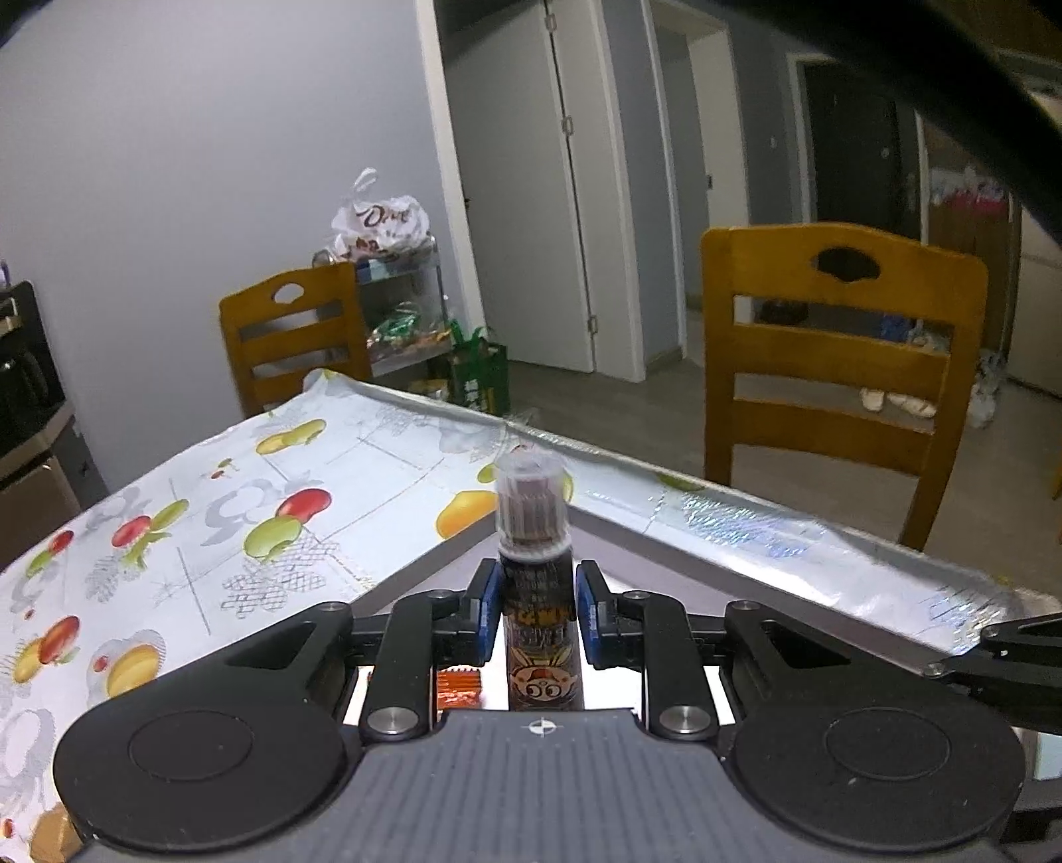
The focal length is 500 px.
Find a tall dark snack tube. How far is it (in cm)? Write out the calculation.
Location: (539, 638)
Endpoints: (504, 582), (571, 576)
Span in the image = √((571 − 504)² + (582 − 576)²) = 67 px
Physical span ≈ 1.8 cm
Distance from the camera = focal length × physical span ÷ span in the image = 500 × 1.8 ÷ 67 = 13.4 cm
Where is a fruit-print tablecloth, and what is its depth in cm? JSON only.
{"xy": [198, 504], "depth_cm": 41.2}
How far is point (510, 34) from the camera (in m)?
1.818
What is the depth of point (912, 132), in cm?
218.3
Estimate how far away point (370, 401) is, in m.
0.526
